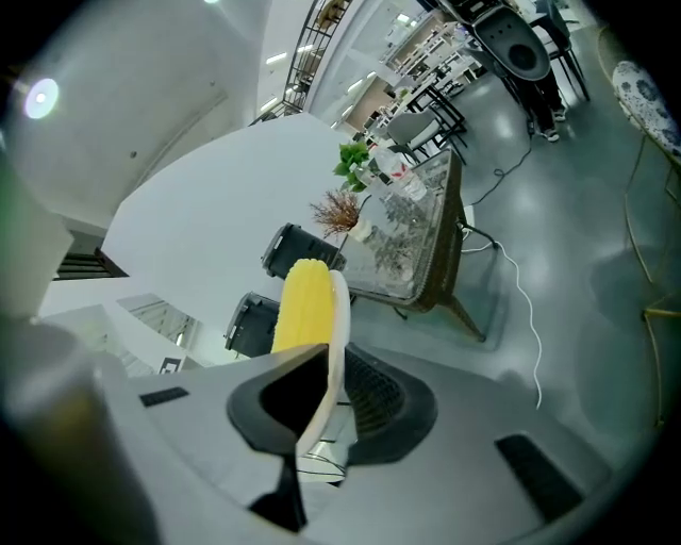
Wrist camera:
Guess how far the corn near 303,310 is from the lens. Reply in plain English.
124 mm or so.
The spot at pixel 212,168 — depth? Reply in plain English.
It's roughly 1743 mm from the lens.
Is the spot at pixel 427,269 nearer to the point the photo was taken from than the spot at pixel 296,153? Answer yes or no.
yes
For this image, determine the depth of the spot at pixel 212,352. Reply in plain English.
I'd say 2278 mm.
Give me the range from the camera to the spot at pixel 449,308. Reply in plain English.
About 559 mm from the camera.
does the spot at pixel 248,330 exceed 500 mm in distance from the camera
Answer yes or no.
yes
What depth does the camera see the spot at pixel 468,215 at? Reply in plain English.
The camera is 950 mm from the spot at pixel 468,215.
